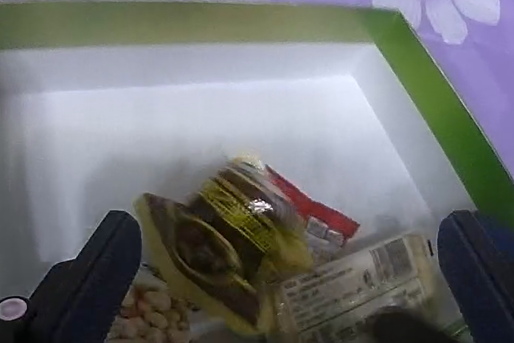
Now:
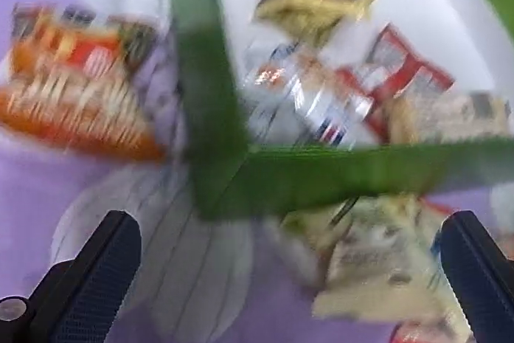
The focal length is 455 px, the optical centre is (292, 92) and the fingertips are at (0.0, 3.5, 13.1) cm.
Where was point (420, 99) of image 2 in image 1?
[303, 283]
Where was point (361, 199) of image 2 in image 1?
out of view
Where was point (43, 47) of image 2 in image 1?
out of view
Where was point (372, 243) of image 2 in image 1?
out of view
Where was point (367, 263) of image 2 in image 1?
out of view
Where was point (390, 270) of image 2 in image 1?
out of view
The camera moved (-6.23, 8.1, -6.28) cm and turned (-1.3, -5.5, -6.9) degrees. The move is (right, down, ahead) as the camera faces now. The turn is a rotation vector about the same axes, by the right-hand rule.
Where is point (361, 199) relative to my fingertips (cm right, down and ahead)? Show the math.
In image 1: out of view, so can't triangulate
Depth ≈ 20.1 cm
Right of the camera ≈ 3.2 cm
Down from the camera ≈ 4.9 cm
Offset = (right, down, depth) - fingertips = (3.2, 4.9, 20.1) - (0.0, 3.5, 13.1) = (3.2, 1.4, 7.0) cm
Is that point where the fingertips would close? no
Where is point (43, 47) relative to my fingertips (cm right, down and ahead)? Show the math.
In image 1: out of view, so can't triangulate
Depth ≈ 17.1 cm
Right of the camera ≈ -10.5 cm
Down from the camera ≈ -1.9 cm
Offset = (right, down, depth) - fingertips = (-10.5, -1.9, 17.1) - (0.0, 3.5, 13.1) = (-10.5, -5.4, 4.0) cm
Is that point where the fingertips would close? no
